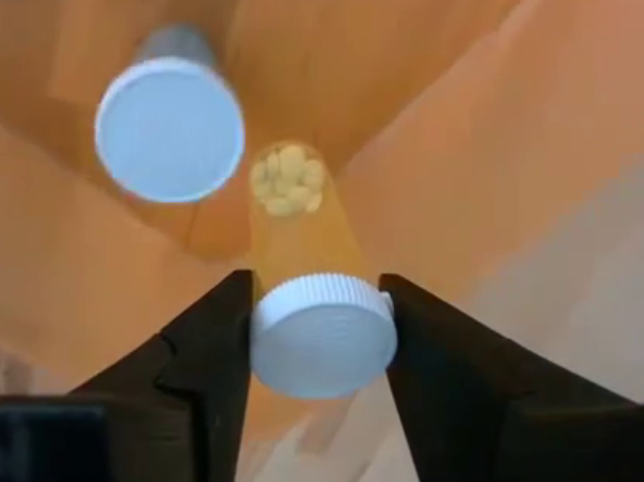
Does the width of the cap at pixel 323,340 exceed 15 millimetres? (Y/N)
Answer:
Y
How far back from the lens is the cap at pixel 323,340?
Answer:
approx. 86 millimetres
